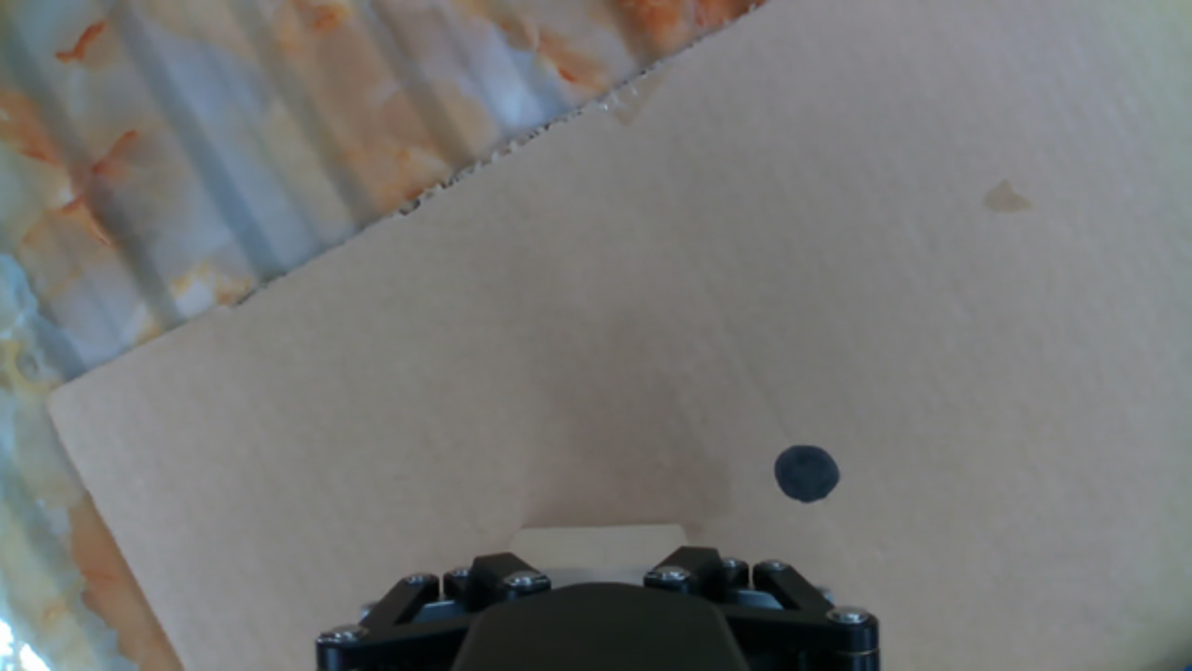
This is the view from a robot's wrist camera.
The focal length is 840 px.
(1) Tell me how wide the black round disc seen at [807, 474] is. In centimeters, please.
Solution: roughly 2.3 centimeters
